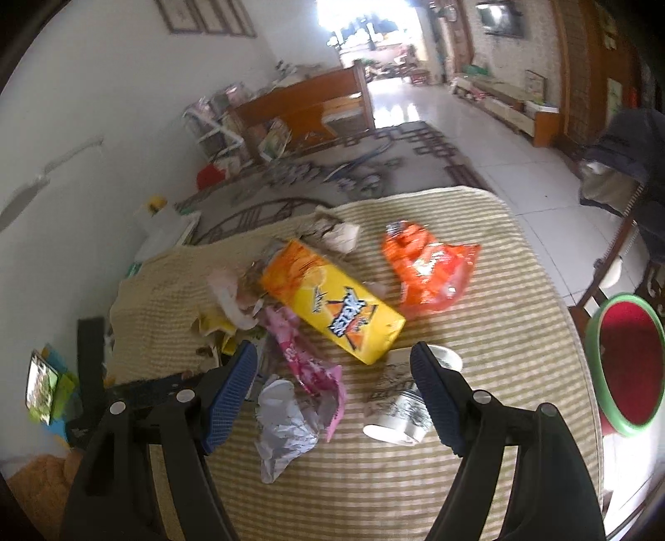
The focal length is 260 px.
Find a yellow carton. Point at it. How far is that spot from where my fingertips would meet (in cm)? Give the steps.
Where the fingertips would meet: at (336, 350), depth ≈ 12.9 cm
Yellow carton: at (303, 280), depth ≈ 23.5 cm
Ahead = object depth - fingertip depth = 23.5 - 12.9 = 10.6 cm
Right of the fingertips ≈ -2.9 cm
Down from the fingertips ≈ -3.6 cm
Distance = √(ahead² + right² + down²) = √(10.6² + (-2.9)² + (-3.6)²) = 11.6 cm
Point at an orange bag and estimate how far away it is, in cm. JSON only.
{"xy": [435, 271], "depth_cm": 25.1}
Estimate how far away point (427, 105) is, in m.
2.639
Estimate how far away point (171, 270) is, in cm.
44.8
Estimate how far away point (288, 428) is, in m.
0.184
